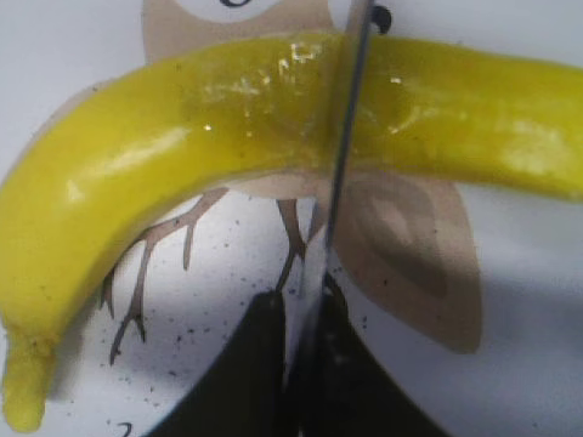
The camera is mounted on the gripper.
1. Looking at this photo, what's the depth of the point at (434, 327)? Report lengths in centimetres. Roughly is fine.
17 cm
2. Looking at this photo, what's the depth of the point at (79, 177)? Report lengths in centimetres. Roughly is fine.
13 cm
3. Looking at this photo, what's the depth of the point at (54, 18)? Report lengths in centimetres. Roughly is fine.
16 cm
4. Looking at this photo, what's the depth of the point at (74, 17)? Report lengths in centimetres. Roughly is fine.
16 cm
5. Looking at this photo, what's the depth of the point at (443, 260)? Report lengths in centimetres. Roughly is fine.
17 cm
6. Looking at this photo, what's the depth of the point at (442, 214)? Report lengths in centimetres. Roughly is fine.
17 cm
